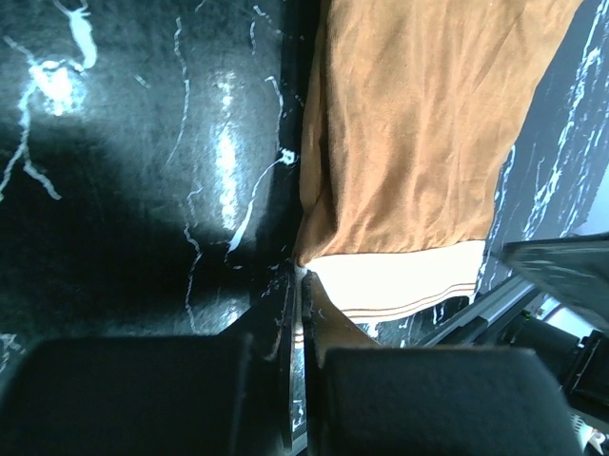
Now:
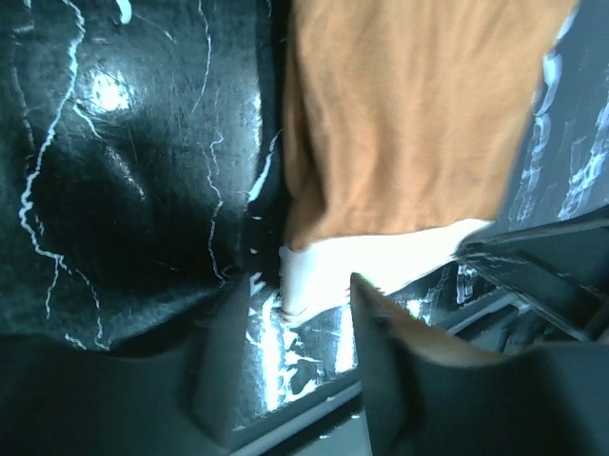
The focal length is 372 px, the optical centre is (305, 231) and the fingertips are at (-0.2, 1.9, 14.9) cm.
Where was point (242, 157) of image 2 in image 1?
[223, 206]
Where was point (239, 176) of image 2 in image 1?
[219, 226]
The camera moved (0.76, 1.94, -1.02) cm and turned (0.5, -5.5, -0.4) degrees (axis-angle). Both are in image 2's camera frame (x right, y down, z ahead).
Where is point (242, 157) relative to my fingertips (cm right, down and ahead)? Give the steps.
Same point in image 1: (223, 206)
Lens distortion: small
Without the rotation = (223, 206) rotated by (-0.5, 5.5, 0.4) degrees = (260, 209)
Disparity in y = 209 - 157 = 52 px
Pixels from centre = 209 - 231 = -22 px
Depth = (focal length × move down - pixels from centre × move ahead) / disparity = (372 × 1.94 - (-22) × (-1.02)) / 52 = (721.68 - 22.44) / 52 = 699.24 / 52 = 13.4 cm
Right of the camera = (x - centre x) × depth / focal length = (242 - 305) × 13.4 / 372 = -2.3 cm
Down from the camera = (y - centre y) × depth / focal length = (157 - 231) × 13.4 / 372 = -2.7 cm
Offset = (right, down, depth) - fingertips = (-2.3, -2.7, 13.4) - (-0.2, 1.9, 14.9) = (-2.1, -4.6, -1.5) cm
Is that point where the fingertips would close? no
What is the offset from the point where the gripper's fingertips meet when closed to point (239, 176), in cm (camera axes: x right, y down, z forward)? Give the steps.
Same point in image 1: (219, 226)
Lens distortion: small
Without the rotation = (219, 226) rotated by (-0.5, 5.5, 0.4) degrees = (256, 229)
Disparity in y = 229 - 176 = 53 px
Pixels from centre = 229 - 231 = -2 px
Depth = (focal length × move down - pixels from centre × move ahead) / disparity = (372 × 1.94 - (-2) × (-1.02)) / 53 = (721.68 - 2.04) / 53 = 719.64 / 53 = 13.6 cm
Right of the camera = (x - centre x) × depth / focal length = (239 - 305) × 13.6 / 372 = -2.4 cm
Down from the camera = (y - centre y) × depth / focal length = (176 - 231) × 13.6 / 372 = -2.0 cm
Offset = (right, down, depth) - fingertips = (-2.4, -2.0, 13.6) - (-0.2, 1.9, 14.9) = (-2.2, -3.9, -1.3) cm
Is that point where the fingertips would close? no
